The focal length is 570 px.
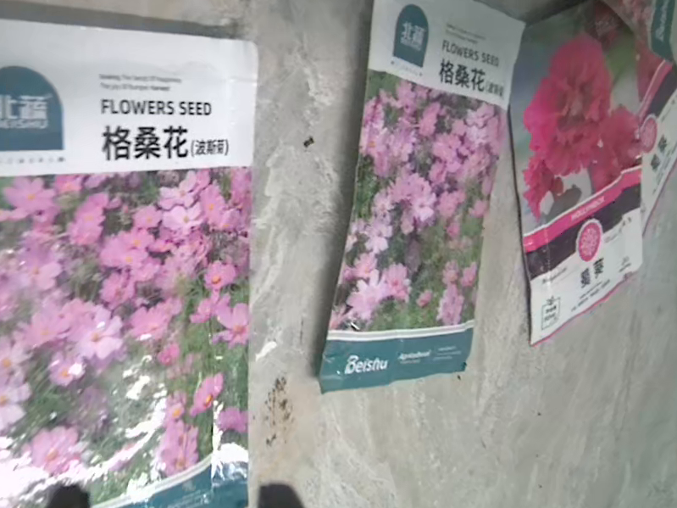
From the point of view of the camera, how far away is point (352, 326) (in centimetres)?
26.9

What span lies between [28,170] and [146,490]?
11.7 centimetres

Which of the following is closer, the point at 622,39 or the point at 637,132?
the point at 622,39

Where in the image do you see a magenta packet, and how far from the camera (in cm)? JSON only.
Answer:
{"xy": [585, 155], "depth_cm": 38.9}

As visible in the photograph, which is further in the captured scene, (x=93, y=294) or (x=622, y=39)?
(x=622, y=39)

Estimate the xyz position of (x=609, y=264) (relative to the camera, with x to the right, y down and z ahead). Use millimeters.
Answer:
(163, 2, 433)

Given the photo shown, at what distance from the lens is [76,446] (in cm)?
18.2

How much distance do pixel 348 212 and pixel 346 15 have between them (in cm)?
7.8

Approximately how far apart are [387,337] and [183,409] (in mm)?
111

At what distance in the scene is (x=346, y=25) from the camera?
0.788 ft

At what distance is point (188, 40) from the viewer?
0.185 meters

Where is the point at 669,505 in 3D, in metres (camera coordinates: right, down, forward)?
(0.255, 0.187, 0.593)

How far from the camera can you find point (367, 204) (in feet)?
0.857

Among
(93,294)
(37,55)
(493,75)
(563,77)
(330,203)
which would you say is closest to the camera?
(37,55)

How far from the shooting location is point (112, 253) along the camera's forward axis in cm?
17.8

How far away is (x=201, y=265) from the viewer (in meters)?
0.205

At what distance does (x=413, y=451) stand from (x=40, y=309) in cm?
21.6

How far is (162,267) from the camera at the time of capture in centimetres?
19.3
